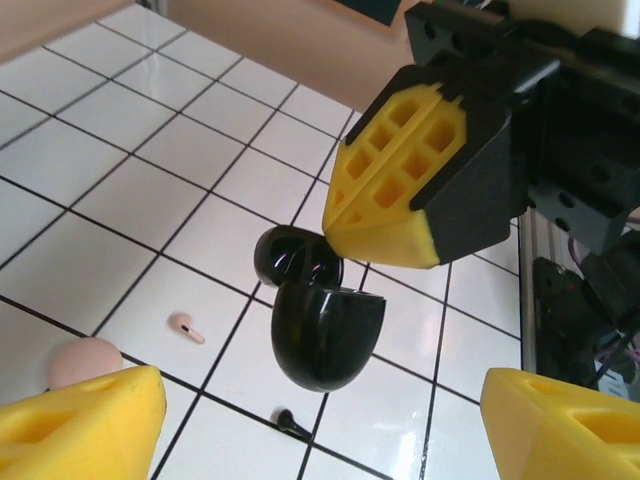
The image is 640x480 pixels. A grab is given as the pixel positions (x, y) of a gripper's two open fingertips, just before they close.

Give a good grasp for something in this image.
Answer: [[169, 338], [206, 320]]

